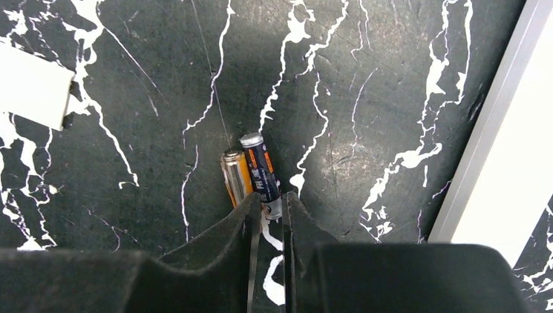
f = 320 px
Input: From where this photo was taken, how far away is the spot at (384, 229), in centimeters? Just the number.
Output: 16.7
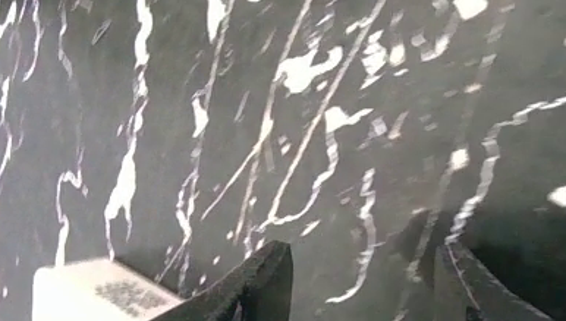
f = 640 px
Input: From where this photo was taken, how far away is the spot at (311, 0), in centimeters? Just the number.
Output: 17.7
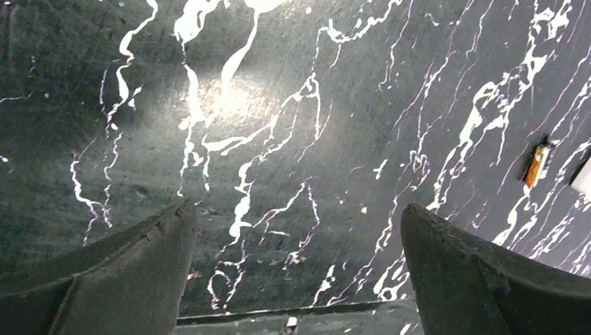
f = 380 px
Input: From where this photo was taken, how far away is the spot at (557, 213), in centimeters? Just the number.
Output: 44.1
